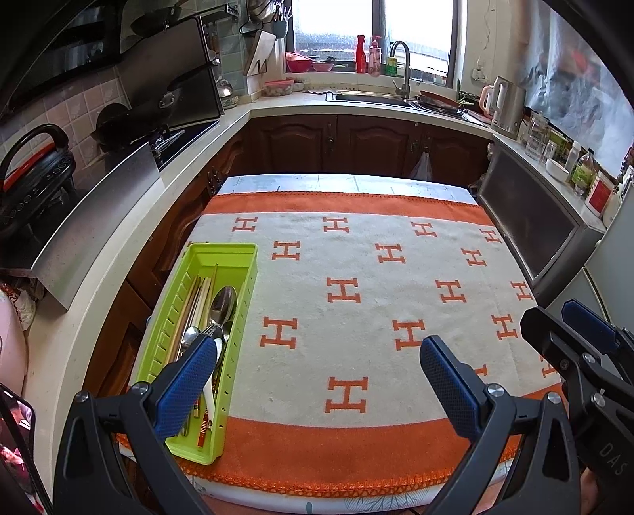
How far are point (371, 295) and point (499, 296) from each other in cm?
23.6

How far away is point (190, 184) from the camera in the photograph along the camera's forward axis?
1.622ft

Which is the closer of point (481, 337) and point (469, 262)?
point (481, 337)

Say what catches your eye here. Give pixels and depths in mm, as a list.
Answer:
- green tray (234, 254): 360 mm
- cloth (357, 258): 390 mm

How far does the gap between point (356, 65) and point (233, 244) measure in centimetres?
139.6

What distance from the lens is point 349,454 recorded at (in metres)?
0.203

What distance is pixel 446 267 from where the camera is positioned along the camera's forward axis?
375mm

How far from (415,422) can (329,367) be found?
0.411 feet

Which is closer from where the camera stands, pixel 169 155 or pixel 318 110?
pixel 169 155

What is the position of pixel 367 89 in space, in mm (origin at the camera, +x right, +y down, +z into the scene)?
(308, -1052, 1127)

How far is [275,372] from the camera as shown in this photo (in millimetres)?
272

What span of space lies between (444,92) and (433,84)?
88 mm

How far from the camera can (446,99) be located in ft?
2.734

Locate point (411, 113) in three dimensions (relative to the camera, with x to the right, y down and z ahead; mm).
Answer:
(386, -625, 781)

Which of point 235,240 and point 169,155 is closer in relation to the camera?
point 235,240

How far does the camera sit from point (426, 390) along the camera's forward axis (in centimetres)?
24.7

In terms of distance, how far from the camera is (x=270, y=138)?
906mm

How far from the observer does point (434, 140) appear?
2.826 feet
